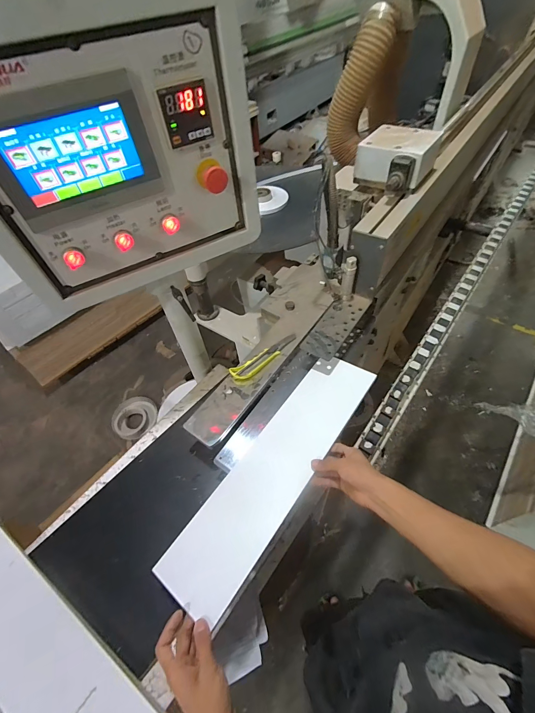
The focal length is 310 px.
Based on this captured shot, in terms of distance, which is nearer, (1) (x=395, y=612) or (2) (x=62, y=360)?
(1) (x=395, y=612)

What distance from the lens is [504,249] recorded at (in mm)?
2126

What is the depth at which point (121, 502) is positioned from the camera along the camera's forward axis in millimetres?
685

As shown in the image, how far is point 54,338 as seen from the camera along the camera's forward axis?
5.619ft

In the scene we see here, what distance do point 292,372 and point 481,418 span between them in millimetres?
1276

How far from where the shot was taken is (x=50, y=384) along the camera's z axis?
180.8 cm

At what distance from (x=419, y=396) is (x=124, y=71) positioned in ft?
5.51

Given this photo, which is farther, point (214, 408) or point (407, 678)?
point (214, 408)

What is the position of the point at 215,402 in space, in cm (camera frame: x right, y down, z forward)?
(-11.8, 10.4, 70.6)

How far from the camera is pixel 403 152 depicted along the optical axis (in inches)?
27.69

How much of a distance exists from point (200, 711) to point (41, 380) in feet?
6.08

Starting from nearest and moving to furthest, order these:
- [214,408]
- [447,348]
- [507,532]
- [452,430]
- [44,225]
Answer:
[44,225] < [214,408] < [507,532] < [452,430] < [447,348]

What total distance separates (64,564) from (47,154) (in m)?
0.72

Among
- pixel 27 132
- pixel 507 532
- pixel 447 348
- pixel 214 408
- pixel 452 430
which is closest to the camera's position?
pixel 27 132

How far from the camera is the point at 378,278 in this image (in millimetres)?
747

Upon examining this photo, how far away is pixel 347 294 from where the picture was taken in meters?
0.80

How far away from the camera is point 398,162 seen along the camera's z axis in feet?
2.33

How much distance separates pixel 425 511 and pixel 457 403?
4.437ft

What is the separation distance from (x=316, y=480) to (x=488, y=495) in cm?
112.6

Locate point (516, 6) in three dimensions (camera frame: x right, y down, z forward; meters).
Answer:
(1.093, -1.539, 1.389)

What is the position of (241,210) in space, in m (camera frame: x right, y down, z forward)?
(-0.048, -0.271, 0.578)

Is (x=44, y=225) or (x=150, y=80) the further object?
(x=44, y=225)

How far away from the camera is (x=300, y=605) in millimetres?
1182
